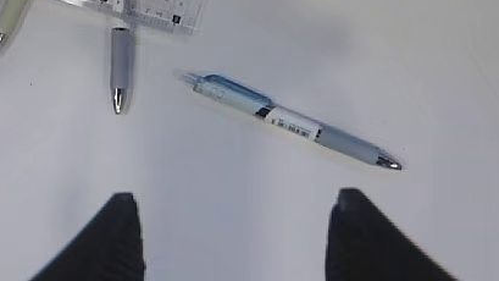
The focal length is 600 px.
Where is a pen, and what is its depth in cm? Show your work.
Position in the image: (217, 87)
Endpoints: (185, 73), (400, 169)
Size in the image = √((400 − 185)² + (169 − 73)²) = 235 px
True size ≈ 14.8 cm
Depth = focal length × true size ÷ size in the image = 600 × 14.8 ÷ 235 = 37.8 cm
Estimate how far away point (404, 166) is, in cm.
37.4
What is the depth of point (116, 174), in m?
0.378
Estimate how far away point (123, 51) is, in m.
0.386
